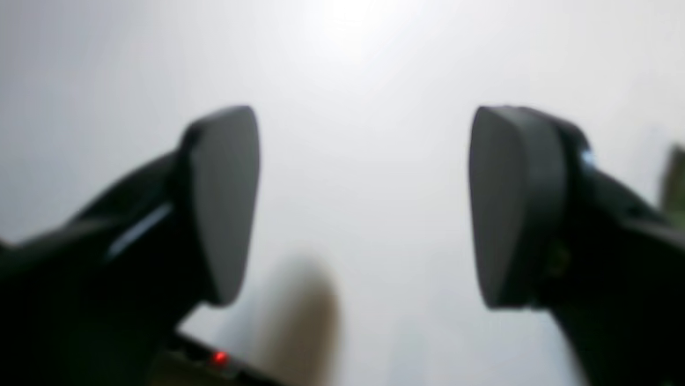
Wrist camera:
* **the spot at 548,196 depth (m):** 0.075
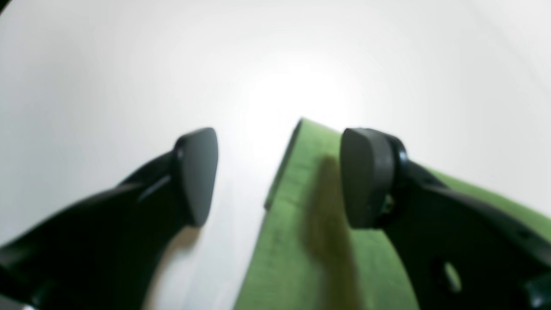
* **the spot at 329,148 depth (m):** 0.152
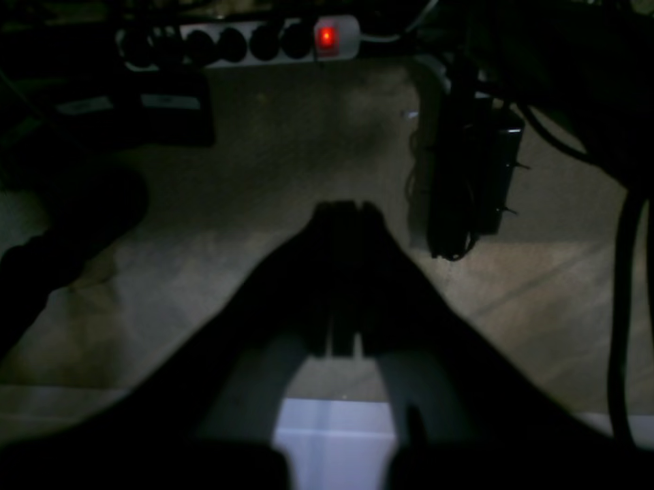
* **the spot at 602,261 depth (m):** 0.788
